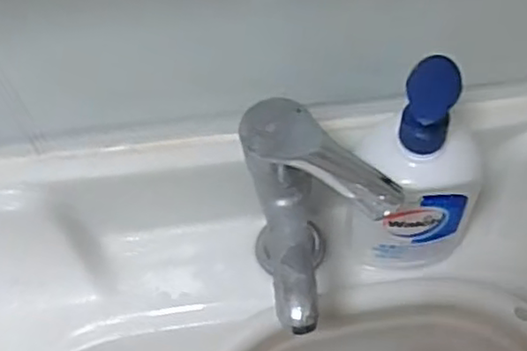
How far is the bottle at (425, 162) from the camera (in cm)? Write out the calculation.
Opposite edges: (426, 56), (412, 267)
Physical span ~ 15.0 cm
Span in pixels = sqrt((426 - 412)**2 + (267 - 56)**2) = 211 px
Focal length ~ 690 px
Depth = focal length * physical span / span in pixels = 690 * 15.0 / 211 = 49.1 cm
